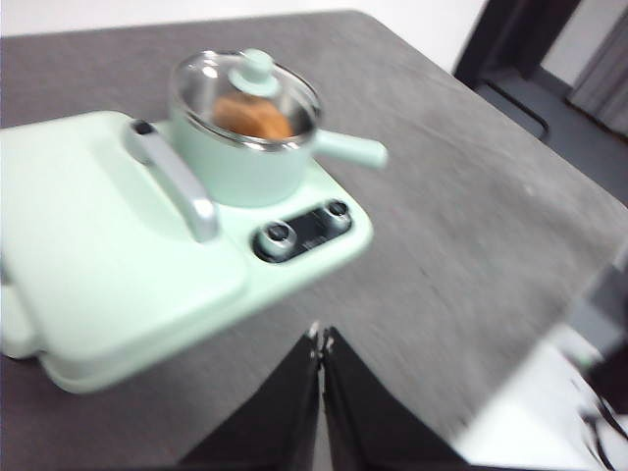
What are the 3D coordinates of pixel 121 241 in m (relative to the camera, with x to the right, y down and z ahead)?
(-0.165, 0.005, 0.370)

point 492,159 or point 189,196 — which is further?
point 492,159

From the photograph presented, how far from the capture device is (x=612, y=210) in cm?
81.7

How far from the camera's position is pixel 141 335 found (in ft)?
1.08

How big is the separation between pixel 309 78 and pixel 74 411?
652 mm

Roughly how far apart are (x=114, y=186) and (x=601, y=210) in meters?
0.80

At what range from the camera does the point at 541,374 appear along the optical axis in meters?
0.52

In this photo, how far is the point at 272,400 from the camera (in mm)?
84

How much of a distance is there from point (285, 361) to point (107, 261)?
302mm

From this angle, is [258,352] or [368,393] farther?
[258,352]

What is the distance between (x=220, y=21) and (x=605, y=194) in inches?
31.68

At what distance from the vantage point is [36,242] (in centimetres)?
34.9

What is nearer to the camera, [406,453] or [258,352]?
[406,453]

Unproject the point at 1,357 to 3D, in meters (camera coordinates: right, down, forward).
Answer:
(-0.265, 0.101, 0.370)

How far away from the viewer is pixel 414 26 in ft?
4.32

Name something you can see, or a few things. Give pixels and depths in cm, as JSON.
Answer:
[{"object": "lid", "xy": [252, 117], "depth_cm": 45.1}]

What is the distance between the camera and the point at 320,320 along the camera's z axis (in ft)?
1.58

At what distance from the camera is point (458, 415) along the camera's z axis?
1.485 ft
